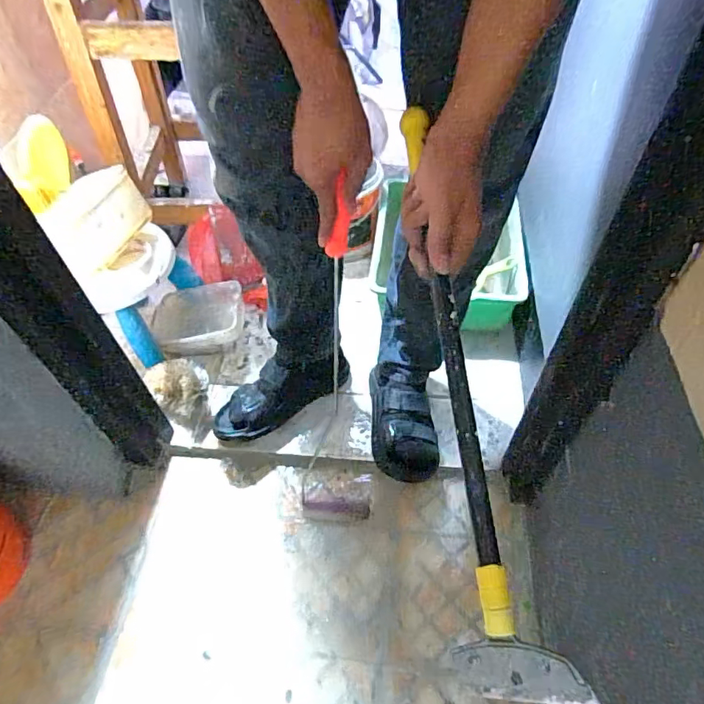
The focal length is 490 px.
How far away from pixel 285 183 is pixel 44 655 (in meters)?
0.781

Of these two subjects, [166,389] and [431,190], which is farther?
[166,389]

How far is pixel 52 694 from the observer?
0.701 m

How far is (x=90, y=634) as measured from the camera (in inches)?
29.30

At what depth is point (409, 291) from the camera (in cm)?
84.5

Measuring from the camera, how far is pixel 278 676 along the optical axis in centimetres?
69.0

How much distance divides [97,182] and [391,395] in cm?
67.4

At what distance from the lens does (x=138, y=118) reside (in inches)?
49.18

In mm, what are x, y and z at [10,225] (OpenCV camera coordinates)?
(-357, -129, 547)

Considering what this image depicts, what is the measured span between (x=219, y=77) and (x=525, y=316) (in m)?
0.684

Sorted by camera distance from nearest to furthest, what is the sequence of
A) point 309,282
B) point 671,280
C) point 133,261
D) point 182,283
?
1. point 671,280
2. point 309,282
3. point 133,261
4. point 182,283

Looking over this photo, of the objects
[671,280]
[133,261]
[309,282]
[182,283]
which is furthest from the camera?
[182,283]

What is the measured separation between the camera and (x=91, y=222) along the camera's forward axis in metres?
0.823

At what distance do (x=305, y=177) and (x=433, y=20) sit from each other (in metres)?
0.204

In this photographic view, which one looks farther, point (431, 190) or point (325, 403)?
point (325, 403)

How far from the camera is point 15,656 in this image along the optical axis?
73.3cm

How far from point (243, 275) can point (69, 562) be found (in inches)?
25.91

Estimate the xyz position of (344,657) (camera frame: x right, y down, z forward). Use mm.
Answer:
(-10, 463, 702)

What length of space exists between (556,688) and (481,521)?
13.2 cm

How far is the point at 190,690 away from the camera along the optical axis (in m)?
0.683

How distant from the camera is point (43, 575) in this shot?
802mm

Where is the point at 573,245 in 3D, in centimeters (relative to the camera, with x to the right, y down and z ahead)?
(36.1, -16.8, 78.7)

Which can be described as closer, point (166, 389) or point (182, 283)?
point (166, 389)
